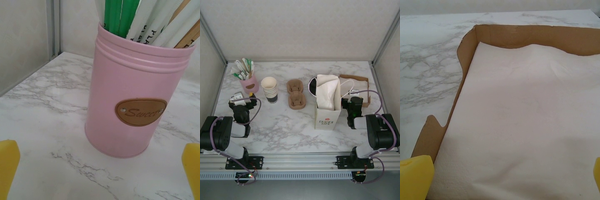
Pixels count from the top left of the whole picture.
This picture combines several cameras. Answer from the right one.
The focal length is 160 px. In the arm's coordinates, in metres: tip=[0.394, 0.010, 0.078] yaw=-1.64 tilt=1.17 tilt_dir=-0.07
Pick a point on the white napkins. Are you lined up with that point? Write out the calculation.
White napkins: pixel (546, 117)
Spot straight below the gripper: (513, 182)
Gap right in the picture ≈ 0.031 m
Gap up in the picture ≈ 0.059 m
Picture right, in the arm's axes = (cos(yaw), sin(yaw)) = (cos(-1.64), sin(-1.64)) = (-0.069, -0.998)
Picture up, in the arm's axes = (-sin(yaw), cos(yaw)) = (0.998, -0.069)
Move = gap right * picture right + gap up * picture up = 0.031 * (-0.069, -0.998) + 0.059 * (0.998, -0.069) = (0.057, -0.035) m
Goal = tip + move = (0.394, 0.010) + (0.057, -0.035) = (0.451, -0.025) m
Distance to move = sqrt(0.057^2 + (-0.035)^2) = 0.067 m
Lined up (within 0.02 m)? 0.067 >= 0.02, so no
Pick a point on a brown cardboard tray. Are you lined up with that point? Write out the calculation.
Brown cardboard tray: pixel (546, 37)
Spot straight below the gripper: (513, 182)
Gap right in the picture ≈ 0.044 m
Gap up in the picture ≈ 0.180 m
Picture right, in the arm's axes = (cos(yaw), sin(yaw)) = (cos(-1.64), sin(-1.64)) = (-0.069, -0.998)
Picture up, in the arm's axes = (-sin(yaw), cos(yaw)) = (0.998, -0.069)
Move = gap right * picture right + gap up * picture up = 0.044 * (-0.069, -0.998) + 0.180 * (0.998, -0.069) = (0.177, -0.056) m
Goal = tip + move = (0.394, 0.010) + (0.177, -0.056) = (0.571, -0.046) m
Distance to move = sqrt(0.177^2 + (-0.056)^2) = 0.186 m
Lined up (within 0.02 m)? 0.186 >= 0.02, so no
